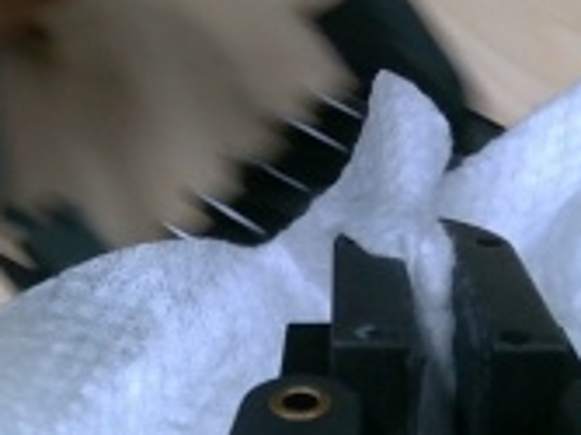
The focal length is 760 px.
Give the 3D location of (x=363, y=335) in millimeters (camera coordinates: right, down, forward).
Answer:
(7, 12, 74)

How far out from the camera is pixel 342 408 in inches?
2.60

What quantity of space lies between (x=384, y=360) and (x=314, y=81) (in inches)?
5.24

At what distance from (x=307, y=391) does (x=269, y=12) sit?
6.40 inches

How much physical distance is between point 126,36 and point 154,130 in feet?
0.122

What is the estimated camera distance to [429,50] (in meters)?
0.148

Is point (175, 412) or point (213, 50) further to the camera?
point (213, 50)

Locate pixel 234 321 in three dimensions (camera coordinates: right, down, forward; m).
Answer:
(-0.007, 0.013, 0.097)

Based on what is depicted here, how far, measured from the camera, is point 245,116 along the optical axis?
191 mm

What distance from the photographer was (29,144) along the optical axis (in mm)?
190

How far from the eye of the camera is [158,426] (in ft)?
0.311

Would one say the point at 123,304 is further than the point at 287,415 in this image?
Yes

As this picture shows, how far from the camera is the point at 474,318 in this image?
0.255 feet

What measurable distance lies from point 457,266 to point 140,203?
0.340ft

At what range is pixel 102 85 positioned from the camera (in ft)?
0.660

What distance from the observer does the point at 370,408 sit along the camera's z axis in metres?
0.073

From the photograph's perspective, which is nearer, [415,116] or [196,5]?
[415,116]

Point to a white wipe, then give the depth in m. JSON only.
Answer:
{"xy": [109, 346], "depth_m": 0.097}
